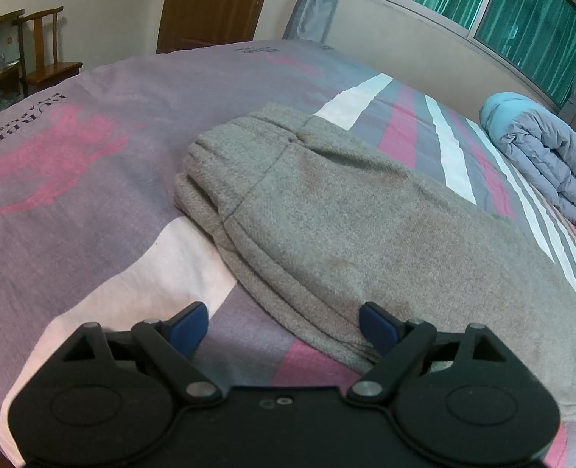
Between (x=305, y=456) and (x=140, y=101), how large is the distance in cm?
31.5

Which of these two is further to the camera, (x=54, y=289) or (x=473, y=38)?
(x=473, y=38)

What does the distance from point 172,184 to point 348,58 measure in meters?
0.979

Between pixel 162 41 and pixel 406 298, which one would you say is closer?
pixel 406 298

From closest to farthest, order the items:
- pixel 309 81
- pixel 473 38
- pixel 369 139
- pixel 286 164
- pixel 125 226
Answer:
pixel 125 226 → pixel 286 164 → pixel 369 139 → pixel 309 81 → pixel 473 38

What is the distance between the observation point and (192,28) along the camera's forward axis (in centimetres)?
136.8

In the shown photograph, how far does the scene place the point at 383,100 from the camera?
0.528 meters

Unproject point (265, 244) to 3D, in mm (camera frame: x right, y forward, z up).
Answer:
(-11, 144, -5)

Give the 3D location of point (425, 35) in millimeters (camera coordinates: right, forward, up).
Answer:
(727, 1083, 1058)

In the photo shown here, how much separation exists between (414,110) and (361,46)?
3.255 feet

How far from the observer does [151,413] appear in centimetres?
4.6

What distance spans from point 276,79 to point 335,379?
43.2 centimetres

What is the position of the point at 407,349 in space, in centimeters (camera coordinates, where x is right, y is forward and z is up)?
(3.7, 7.6, -3.5)

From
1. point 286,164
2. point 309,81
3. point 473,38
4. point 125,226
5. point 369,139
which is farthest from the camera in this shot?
point 473,38

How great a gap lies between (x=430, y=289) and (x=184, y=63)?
445 mm

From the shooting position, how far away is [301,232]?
0.157 metres

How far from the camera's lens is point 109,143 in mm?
186

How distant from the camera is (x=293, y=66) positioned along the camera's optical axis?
51.7 cm

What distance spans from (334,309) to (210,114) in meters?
0.226

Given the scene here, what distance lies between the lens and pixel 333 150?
211 millimetres

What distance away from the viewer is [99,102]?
0.221 metres

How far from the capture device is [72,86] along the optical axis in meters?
0.226
